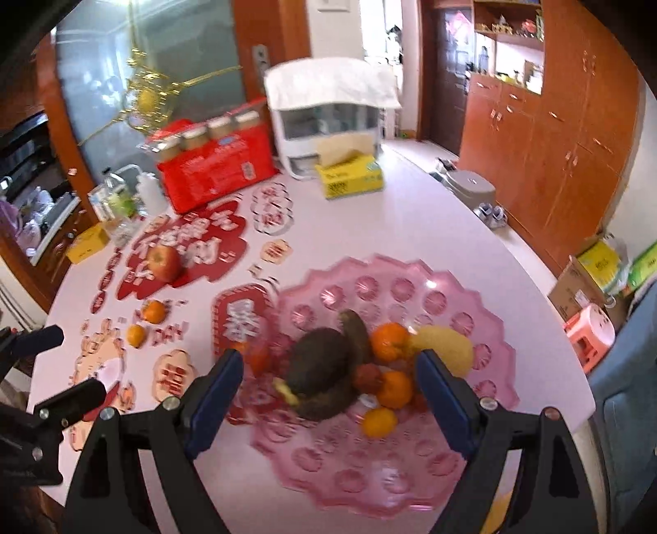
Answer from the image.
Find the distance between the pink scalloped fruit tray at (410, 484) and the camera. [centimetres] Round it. 15
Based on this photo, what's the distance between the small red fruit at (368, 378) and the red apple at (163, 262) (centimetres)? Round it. 38
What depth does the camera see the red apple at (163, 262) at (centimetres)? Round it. 37
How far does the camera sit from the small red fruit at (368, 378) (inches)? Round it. 9
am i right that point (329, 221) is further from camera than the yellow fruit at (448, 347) Yes
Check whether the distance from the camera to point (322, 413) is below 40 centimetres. Yes
